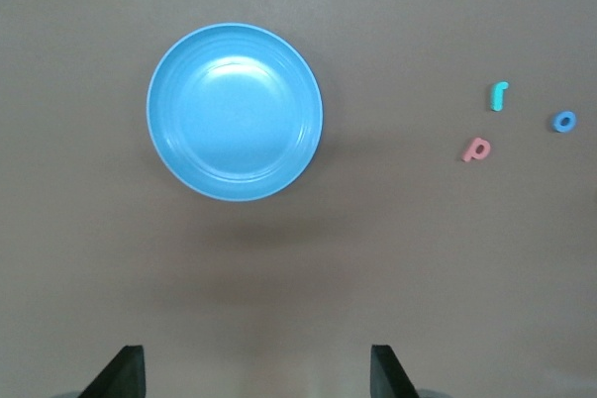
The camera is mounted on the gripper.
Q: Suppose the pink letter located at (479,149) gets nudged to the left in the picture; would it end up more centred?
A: Yes
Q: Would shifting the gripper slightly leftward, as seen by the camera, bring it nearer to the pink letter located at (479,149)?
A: No
